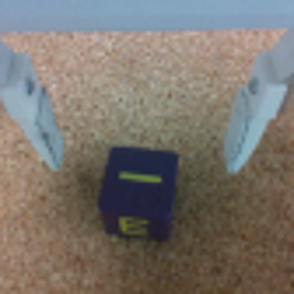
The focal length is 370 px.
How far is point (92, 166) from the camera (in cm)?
21.9
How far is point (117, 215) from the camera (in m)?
0.172
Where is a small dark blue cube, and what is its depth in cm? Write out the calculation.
Position in the image: (145, 197)
Opposite edges: (104, 189), (173, 196)
Span in pixels = √((173 - 104)² + (196 - 189)²) = 69 px
True span ≈ 3.3 cm
Distance = focal length × true span / span in pixels = 370 × 3.3 / 69 = 17.7 cm
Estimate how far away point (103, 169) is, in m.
0.218
